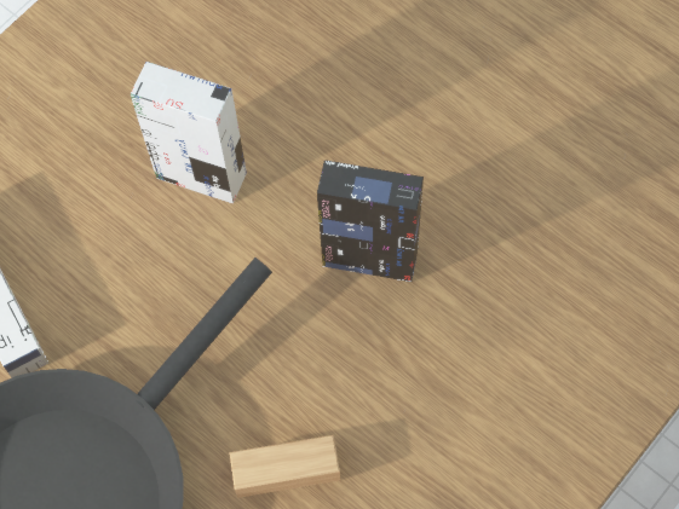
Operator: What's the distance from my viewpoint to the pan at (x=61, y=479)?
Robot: 1.32 m
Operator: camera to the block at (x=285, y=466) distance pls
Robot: 1.29 m
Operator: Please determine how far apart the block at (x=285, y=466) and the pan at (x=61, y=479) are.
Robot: 0.21 m
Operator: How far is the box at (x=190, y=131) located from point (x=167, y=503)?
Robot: 0.34 m
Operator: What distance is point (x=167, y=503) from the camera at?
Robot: 1.30 m
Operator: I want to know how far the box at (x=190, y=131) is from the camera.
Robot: 1.31 m
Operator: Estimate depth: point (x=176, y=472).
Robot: 1.29 m
